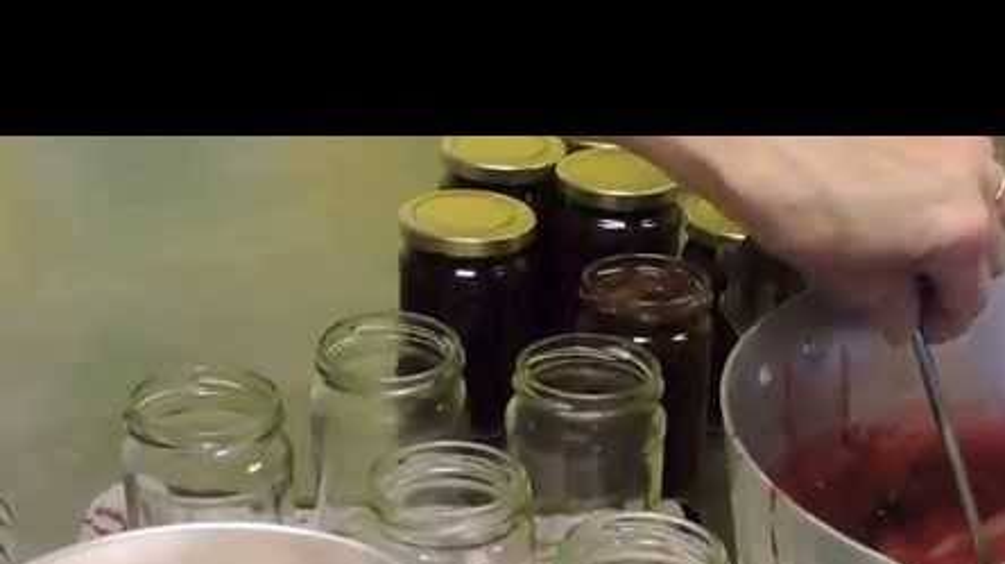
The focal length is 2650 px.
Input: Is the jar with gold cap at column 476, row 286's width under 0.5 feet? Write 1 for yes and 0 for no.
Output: 1
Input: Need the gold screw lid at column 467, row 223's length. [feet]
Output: 0.2 feet
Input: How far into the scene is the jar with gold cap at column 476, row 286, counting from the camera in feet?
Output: 4.2 feet
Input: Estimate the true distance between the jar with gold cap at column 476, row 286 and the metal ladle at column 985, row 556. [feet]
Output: 0.9 feet
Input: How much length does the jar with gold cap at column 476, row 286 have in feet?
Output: 0.4 feet
